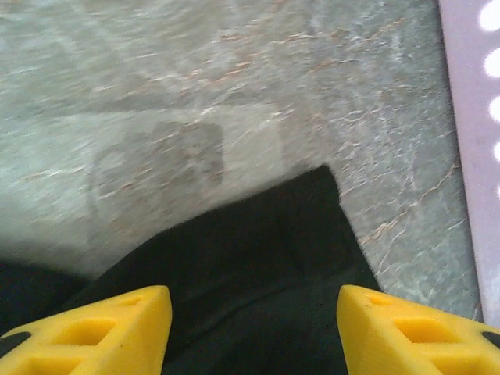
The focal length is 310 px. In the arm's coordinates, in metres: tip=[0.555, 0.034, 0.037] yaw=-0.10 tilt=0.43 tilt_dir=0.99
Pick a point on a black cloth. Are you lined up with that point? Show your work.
Black cloth: pixel (254, 271)
Spot straight below the gripper: (246, 284)
Error right in the picture ≈ 0.003 m
Error up in the picture ≈ 0.004 m
Picture right, in the arm's axes = (cos(yaw), sin(yaw)) = (cos(-0.10), sin(-0.10)) = (0.995, -0.100)
Picture up, in the arm's axes = (-sin(yaw), cos(yaw)) = (0.100, 0.995)
Move = error right × picture right + error up × picture up = 0.003 × (0.995, -0.100) + 0.004 × (0.100, 0.995) = (0.003, 0.004) m
New position = tip + move = (0.555, 0.034) + (0.003, 0.004) = (0.558, 0.038) m
Length of the move = √(0.003² + 0.004²) = 0.005 m
Lined up (within 0.02 m)? 0.005 < 0.02, so yes
